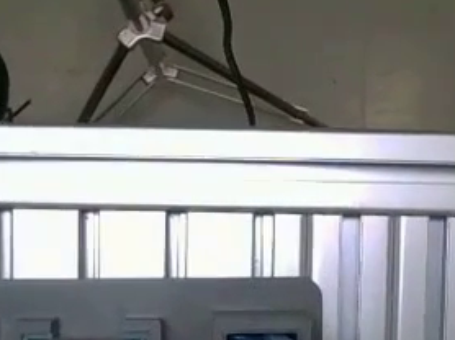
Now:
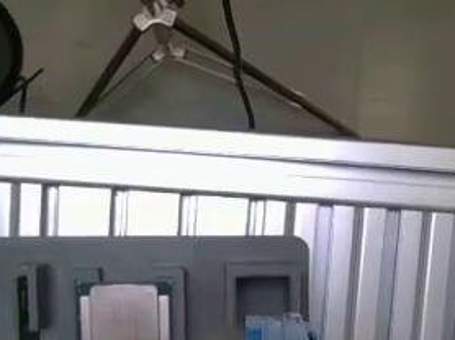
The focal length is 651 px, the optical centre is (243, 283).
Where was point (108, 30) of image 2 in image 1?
[98, 54]
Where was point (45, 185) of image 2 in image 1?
out of view
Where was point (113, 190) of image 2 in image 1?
[81, 212]
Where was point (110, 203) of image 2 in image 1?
[78, 229]
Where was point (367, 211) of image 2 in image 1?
[397, 222]
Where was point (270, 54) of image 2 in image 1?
[269, 71]
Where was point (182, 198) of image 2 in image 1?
[169, 217]
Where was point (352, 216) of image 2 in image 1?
[379, 229]
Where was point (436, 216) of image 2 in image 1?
out of view
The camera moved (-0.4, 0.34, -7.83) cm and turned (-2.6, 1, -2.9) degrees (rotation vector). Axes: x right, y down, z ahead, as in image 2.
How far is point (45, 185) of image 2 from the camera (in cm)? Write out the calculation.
Match in image 1: out of view, so can't triangulate
Depth by eye ≈ 37.6 cm
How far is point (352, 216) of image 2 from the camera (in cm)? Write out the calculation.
Match in image 1: (379, 229)
Lens distortion: small
Corrected for the turn = (379, 229) rotated by (2.6, -1, 2.9) degrees = (371, 206)
Disparity in x = 371 − 352 = 19 px
Pixels from centre = 371 − 243 = 128 px
Depth = (focal length × move right − pixels from centre × move ahead) / disparity = (651 × (-0.4) − 128 × (-7.83)) / 19 = (-260.4 − (-1002.24)) / 19 = 741.84 / 19 = 39.0 cm
